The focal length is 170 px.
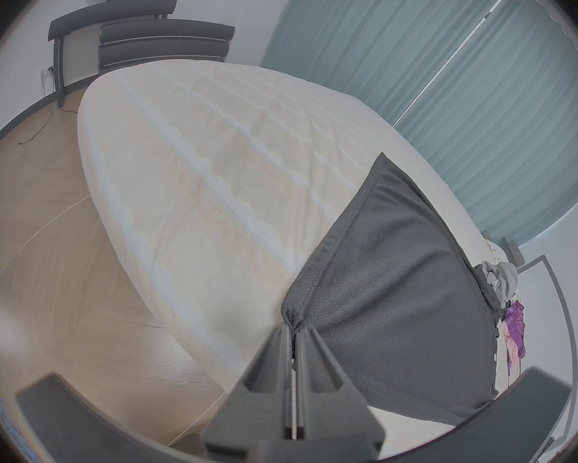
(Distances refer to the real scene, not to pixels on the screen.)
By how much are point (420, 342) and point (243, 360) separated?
174 millimetres

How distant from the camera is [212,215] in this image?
12.2cm

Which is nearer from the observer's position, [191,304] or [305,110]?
[191,304]

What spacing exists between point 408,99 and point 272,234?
171.4 cm

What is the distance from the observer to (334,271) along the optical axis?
5.34 inches

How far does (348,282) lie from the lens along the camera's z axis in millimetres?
134

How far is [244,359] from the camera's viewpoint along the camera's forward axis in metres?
0.09

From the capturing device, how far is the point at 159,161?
0.407ft

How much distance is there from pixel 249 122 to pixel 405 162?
511 mm

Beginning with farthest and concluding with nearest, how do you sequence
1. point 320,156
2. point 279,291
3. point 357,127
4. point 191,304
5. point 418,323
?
point 357,127, point 320,156, point 418,323, point 279,291, point 191,304

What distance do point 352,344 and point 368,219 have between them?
0.445 feet

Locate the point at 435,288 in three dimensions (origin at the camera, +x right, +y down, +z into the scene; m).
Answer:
(0.198, 0.075, 0.182)

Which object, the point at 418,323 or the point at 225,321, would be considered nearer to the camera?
the point at 225,321

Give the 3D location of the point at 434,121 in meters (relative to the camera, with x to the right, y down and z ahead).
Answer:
(1.161, -0.902, 0.984)

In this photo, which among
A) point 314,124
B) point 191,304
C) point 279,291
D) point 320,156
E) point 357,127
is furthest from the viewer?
point 357,127

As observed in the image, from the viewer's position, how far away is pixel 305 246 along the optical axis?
140 mm

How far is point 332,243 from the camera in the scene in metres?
0.15

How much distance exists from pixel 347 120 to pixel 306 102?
0.450 feet

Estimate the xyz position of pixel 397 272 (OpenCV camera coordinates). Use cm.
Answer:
(11.6, 4.3, 16.3)

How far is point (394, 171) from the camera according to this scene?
1.024ft

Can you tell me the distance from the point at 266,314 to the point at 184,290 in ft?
0.18

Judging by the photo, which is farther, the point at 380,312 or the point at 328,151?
the point at 328,151

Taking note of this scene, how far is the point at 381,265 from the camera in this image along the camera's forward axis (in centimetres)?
15.9
